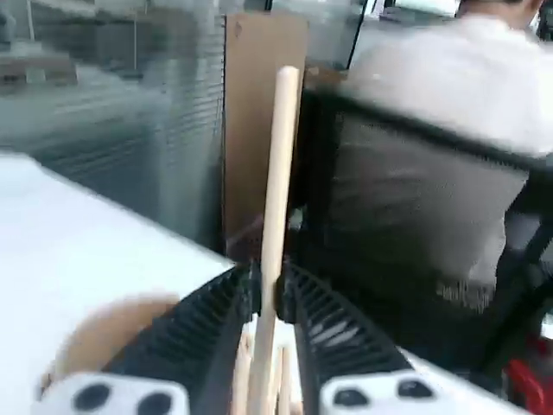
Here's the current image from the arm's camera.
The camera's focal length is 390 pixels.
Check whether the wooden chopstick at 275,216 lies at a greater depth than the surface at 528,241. no
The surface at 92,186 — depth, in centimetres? Along the camera's viewing axis, the surface at 92,186 is 85.7 cm out.
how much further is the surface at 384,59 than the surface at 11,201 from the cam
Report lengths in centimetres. The surface at 384,59 sits deeper in the scene than the surface at 11,201, by 15.9 cm.
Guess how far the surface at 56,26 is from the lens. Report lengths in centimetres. Looking through the camera, the surface at 56,26 is about 70.1 cm away.
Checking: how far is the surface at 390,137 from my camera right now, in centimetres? The camera is separated from the surface at 390,137 by 64.7 cm.
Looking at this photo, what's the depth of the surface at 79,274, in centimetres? The z-distance from the camera to the surface at 79,274 is 44.2 cm.
